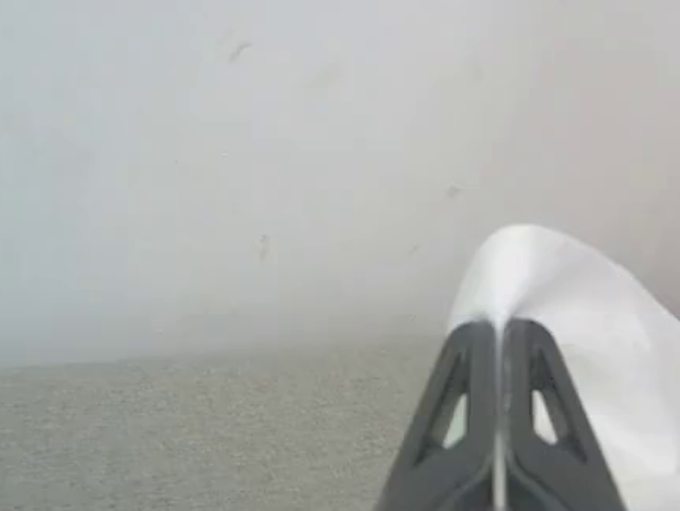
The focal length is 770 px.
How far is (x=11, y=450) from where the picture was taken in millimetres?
348

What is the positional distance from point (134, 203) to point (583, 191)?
0.988ft

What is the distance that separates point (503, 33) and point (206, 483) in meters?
0.298

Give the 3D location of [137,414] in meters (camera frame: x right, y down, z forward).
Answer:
(-0.087, 0.070, 0.376)

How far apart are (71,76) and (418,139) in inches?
7.57

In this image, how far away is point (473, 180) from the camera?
0.518 metres

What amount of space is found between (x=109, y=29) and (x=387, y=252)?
21.9cm

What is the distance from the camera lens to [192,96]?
1.434ft

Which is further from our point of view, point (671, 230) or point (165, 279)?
point (671, 230)

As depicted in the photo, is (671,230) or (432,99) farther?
(671,230)

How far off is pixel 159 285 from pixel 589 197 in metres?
0.300

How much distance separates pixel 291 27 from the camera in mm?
427

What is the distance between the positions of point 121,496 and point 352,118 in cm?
24.1

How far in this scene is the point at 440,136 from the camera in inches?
19.30

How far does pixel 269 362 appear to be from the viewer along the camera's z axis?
419mm

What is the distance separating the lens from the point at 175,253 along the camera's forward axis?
0.492m

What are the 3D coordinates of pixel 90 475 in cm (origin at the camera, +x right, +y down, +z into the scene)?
(-9.6, 8.7, 33.9)

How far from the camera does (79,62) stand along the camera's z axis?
1.356 feet

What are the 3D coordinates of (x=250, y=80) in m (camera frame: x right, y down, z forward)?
(-0.047, -0.095, 0.439)

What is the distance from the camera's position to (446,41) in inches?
17.87

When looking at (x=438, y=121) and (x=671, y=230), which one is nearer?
(x=438, y=121)
